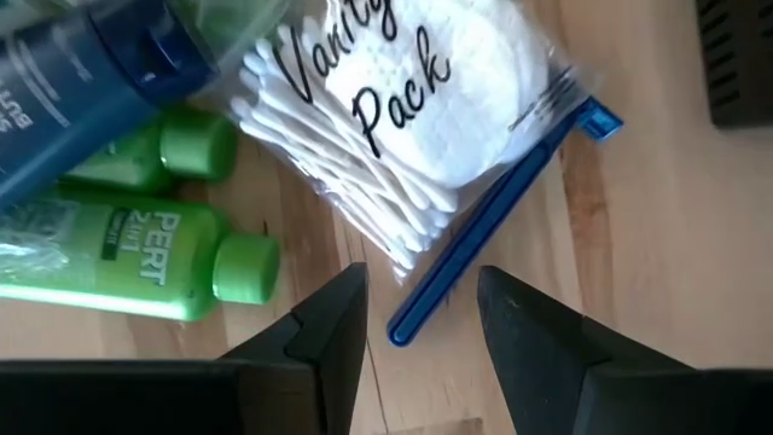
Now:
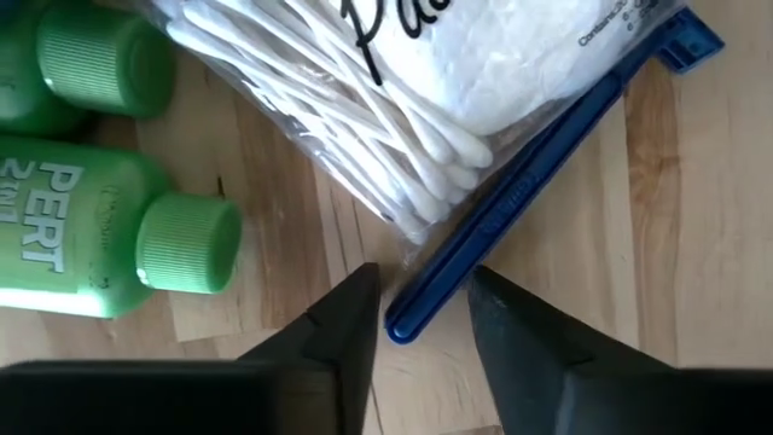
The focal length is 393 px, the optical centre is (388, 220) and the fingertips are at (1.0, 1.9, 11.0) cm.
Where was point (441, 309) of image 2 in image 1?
[429, 318]
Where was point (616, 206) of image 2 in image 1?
[561, 240]
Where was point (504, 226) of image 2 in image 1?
[473, 254]
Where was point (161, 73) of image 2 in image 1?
[229, 153]
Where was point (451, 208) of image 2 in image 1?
[431, 241]
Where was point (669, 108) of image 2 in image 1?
[594, 166]
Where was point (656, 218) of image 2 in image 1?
[593, 248]
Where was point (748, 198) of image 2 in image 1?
[662, 233]
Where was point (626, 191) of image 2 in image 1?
[567, 229]
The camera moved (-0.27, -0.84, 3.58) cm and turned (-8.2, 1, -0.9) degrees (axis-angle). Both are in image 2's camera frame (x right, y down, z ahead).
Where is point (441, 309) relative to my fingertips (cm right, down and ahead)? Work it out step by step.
In image 1: (429, 318)
Lens distortion: small
With the camera's turn undone = (429, 318) rotated by (8.2, -1, 0.9) degrees = (420, 260)
Disparity in y = 260 − 309 = -49 px
Pixels from centre = 260 − 220 = 40 px
Depth = (focal length × move down − pixels from centre × move ahead) ÷ disparity = (393 × (-0.84) − 40 × 3.58) ÷ (-49) = (-330.12 − 143.2) ÷ (-49) = -473.32 ÷ (-49) = 9.7 cm
Right of the camera = (x − centre x) × depth ÷ focal length = (441 − 388) × 9.7 ÷ 393 = 1.3 cm
Down from the camera = (y − centre y) × depth ÷ focal length = (309 − 220) × 9.7 ÷ 393 = 2.2 cm
From the fingertips = (right, down, depth) − fingertips = (1.3, 2.2, 9.7) − (1.0, 1.9, 11.0) = (0.3, 0.3, -1.3) cm
Between the fingers? yes
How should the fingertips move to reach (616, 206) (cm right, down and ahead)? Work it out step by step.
In image 1: (561, 240)
Lens distortion: small
With the camera's turn undone = (561, 240) rotated by (8.2, -1, 0.9) degrees = (553, 186)
Disparity in x = 553 − 616 = -63 px
Pixels from centre = 553 − 388 = 165 px
Depth = (focal length × move right − pixels from centre × move ahead) ÷ disparity = (393 × (-0.27) − 165 × 3.58) ÷ (-63) = (-106.11 − 590.7) ÷ (-63) = -696.81 ÷ (-63) = 11.1 cm
Right of the camera = (x − centre x) × depth ÷ focal length = (616 − 388) × 11.1 ÷ 393 = 6.4 cm
Down from the camera = (y − centre y) × depth ÷ focal length = (206 − 220) × 11.1 ÷ 393 = -0.4 cm
From the fingertips = (right, down, depth) − fingertips = (6.4, -0.4, 11.1) − (1.0, 1.9, 11.0) = (5.4, -2.3, 0.1) cm
Between the fingers? no
